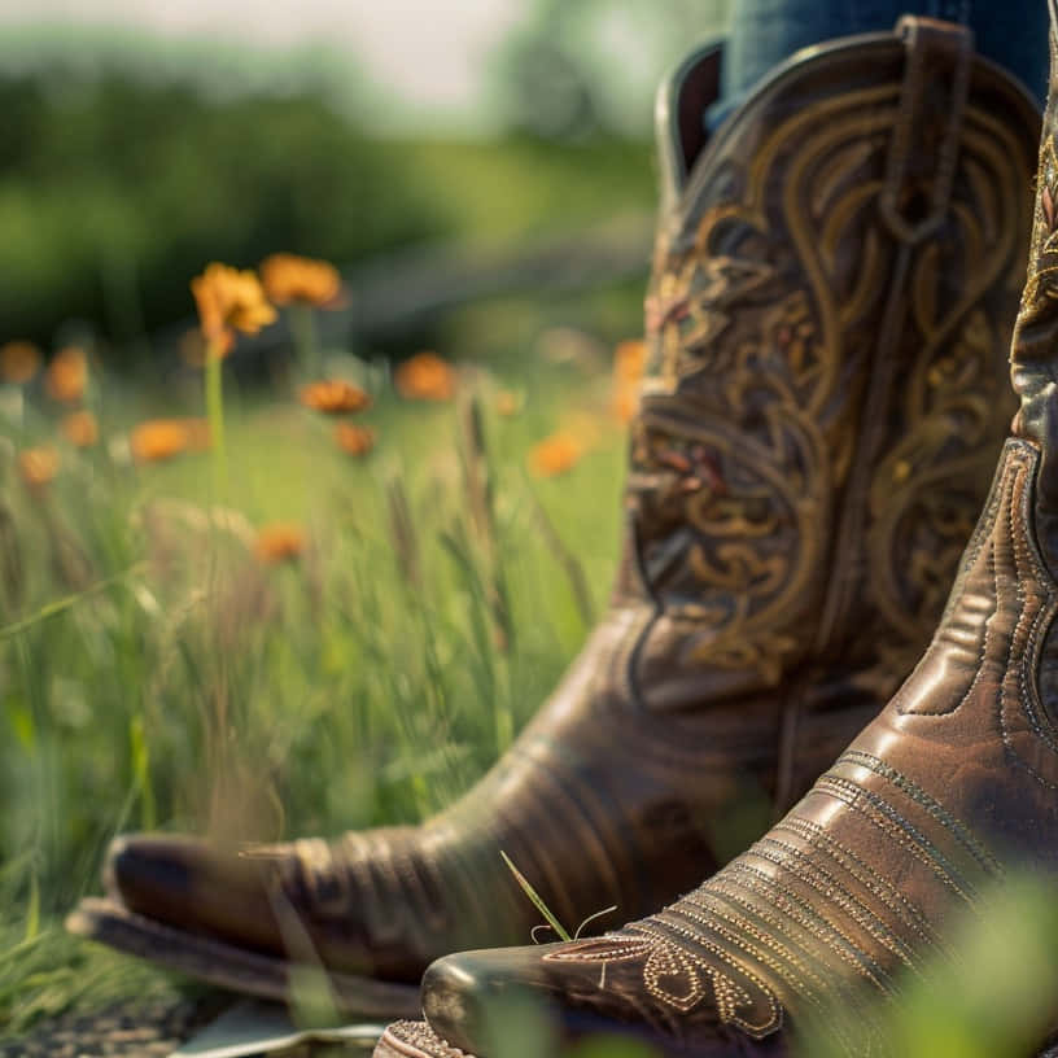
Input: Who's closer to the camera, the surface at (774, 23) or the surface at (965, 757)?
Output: surface at (965, 757)
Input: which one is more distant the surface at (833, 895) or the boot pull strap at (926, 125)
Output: boot pull strap at (926, 125)
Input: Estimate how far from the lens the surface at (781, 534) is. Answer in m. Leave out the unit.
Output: 0.770
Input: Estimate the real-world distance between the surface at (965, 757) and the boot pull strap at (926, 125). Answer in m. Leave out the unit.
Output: 0.221
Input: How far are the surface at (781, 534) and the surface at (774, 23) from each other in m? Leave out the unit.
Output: 0.170
